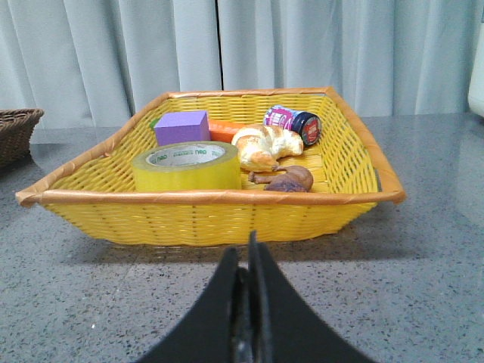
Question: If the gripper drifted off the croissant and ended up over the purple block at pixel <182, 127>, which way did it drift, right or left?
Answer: left

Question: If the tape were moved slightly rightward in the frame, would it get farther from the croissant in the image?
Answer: no

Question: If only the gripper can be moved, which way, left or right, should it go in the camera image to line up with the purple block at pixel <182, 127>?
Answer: left

